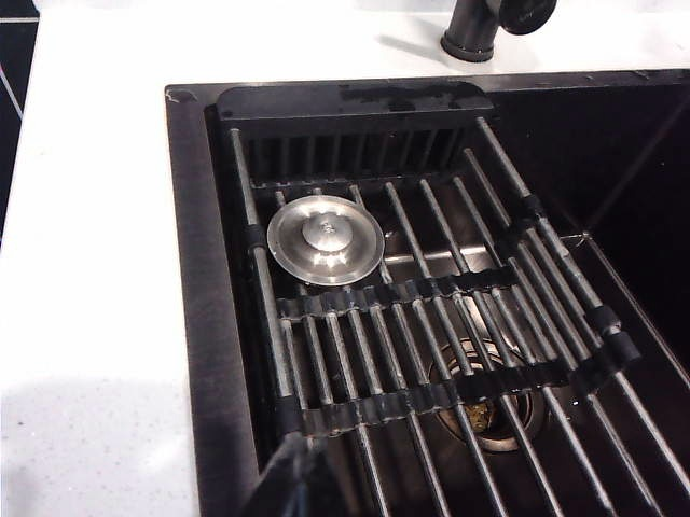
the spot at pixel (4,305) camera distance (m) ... 0.233
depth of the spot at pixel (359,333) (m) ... 0.327
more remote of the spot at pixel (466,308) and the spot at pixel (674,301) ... spot at pixel (674,301)
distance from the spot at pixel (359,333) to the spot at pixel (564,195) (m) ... 0.337
